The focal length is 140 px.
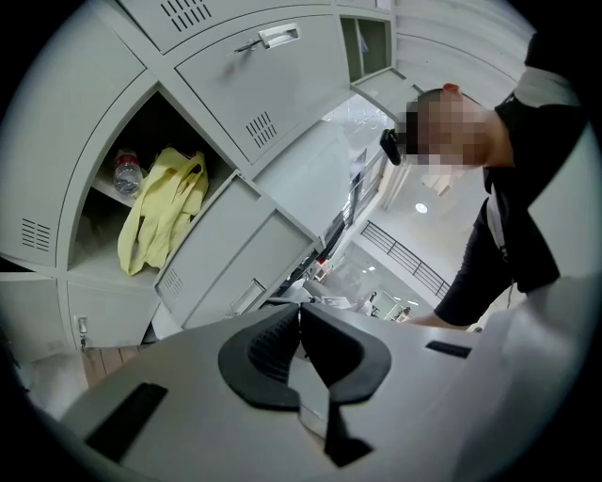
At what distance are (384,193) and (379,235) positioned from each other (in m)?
1.927

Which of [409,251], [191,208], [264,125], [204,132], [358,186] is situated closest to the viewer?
[204,132]

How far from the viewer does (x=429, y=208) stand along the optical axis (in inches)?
173.30

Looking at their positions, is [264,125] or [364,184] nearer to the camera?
[264,125]

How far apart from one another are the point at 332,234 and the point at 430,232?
19.765 feet

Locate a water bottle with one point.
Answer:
[129,173]

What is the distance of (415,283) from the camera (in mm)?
5186

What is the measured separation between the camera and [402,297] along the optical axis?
17.472ft

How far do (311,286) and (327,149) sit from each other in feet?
3.433

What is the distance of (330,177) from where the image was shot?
543 millimetres

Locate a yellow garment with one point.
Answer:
(159, 212)

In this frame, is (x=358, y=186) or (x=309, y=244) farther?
(x=358, y=186)

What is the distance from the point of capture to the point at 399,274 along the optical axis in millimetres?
5521

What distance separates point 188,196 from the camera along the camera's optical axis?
1.044 feet

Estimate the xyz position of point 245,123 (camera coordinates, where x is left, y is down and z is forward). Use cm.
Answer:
(11.9, -25.0, 24.8)

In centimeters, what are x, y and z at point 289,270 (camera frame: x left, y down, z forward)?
(2.4, 6.7, 29.1)

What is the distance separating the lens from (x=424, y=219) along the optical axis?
16.275ft

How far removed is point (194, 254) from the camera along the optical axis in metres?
0.296

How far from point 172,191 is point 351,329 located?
43.8 centimetres
